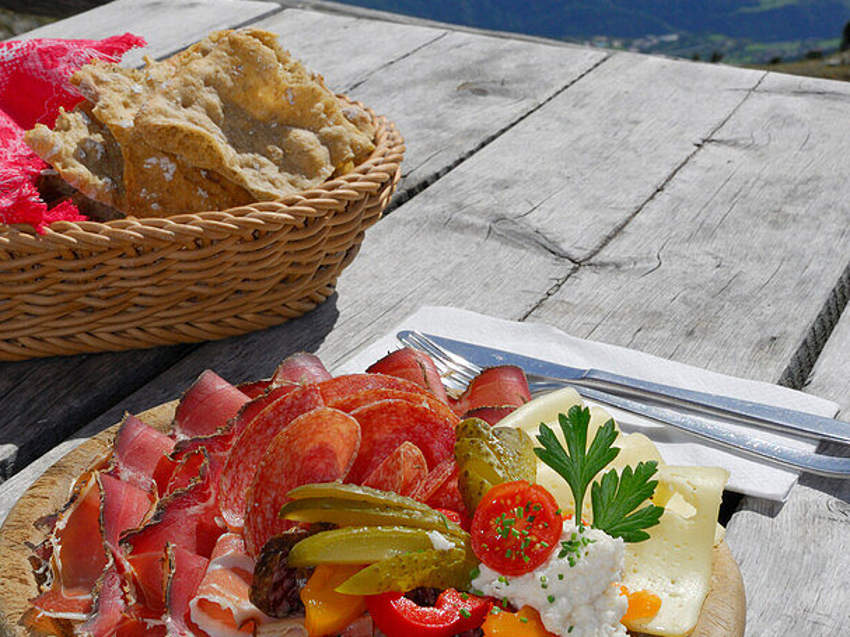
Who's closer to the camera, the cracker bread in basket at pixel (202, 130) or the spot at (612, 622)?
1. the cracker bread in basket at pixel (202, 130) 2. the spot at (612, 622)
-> 2
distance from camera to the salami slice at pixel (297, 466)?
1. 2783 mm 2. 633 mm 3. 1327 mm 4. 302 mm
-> 2
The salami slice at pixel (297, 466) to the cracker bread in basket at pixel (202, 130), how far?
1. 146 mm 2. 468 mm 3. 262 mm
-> 3
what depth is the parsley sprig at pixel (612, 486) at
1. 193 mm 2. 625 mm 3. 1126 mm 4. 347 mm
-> 2
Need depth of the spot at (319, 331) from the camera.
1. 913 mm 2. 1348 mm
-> 1
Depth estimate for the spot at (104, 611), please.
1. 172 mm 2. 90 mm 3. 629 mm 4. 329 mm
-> 3
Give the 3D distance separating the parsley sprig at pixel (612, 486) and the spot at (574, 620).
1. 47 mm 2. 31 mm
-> 1
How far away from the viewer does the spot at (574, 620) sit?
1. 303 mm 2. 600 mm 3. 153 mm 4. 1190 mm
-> 2
